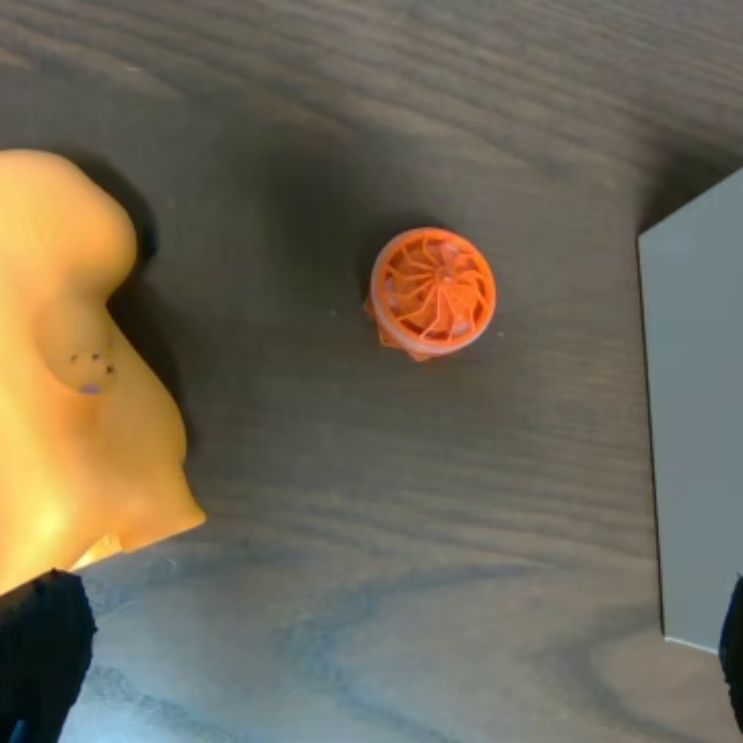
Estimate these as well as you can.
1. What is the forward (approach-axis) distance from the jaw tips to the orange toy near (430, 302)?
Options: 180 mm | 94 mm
180 mm
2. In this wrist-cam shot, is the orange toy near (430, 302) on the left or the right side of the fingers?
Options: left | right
right
